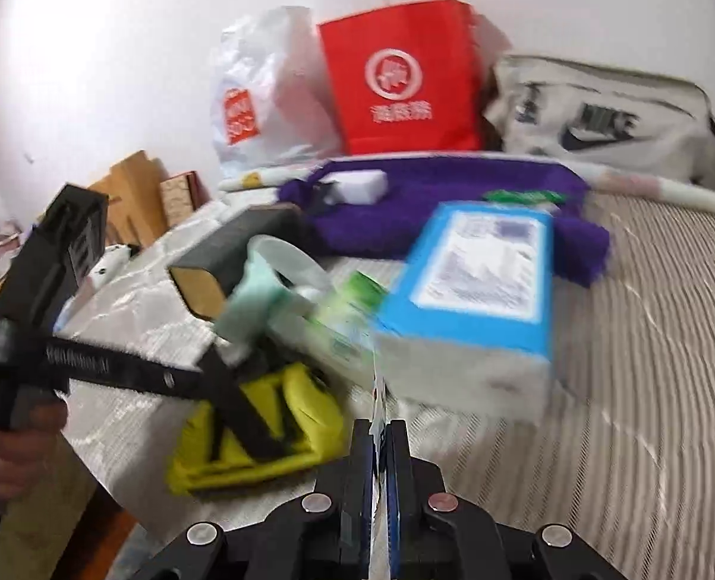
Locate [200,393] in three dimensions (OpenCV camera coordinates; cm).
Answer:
(-9.3, 5.8, 19.5)

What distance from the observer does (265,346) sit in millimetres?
246

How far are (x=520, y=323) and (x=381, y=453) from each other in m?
0.096

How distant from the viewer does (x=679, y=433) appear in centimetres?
13.9

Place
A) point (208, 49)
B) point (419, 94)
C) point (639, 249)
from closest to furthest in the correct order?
1. point (639, 249)
2. point (419, 94)
3. point (208, 49)

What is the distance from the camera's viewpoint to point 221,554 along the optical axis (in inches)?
2.23

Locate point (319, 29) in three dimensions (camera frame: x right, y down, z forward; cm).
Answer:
(-6.9, -43.7, 49.5)

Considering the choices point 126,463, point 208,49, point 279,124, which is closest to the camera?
point 126,463

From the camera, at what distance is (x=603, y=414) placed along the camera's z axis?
0.168m

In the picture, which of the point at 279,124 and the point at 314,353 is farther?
the point at 279,124

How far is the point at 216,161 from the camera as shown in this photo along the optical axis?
89.9 centimetres

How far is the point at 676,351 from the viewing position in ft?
0.602

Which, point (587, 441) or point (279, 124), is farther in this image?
point (279, 124)

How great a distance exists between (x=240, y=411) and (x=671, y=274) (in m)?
0.370

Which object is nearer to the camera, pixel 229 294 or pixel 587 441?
pixel 587 441

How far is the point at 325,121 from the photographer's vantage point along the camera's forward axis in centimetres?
61.2

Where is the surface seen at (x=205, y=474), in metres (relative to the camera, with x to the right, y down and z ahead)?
(-0.086, 0.099, 0.172)

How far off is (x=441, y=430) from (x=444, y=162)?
38.2 cm

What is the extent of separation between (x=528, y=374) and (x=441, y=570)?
0.117 meters

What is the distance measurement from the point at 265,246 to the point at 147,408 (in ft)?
0.540

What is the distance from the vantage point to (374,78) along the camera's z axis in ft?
1.691

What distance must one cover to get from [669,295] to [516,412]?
197 mm

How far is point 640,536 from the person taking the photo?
4.17 inches
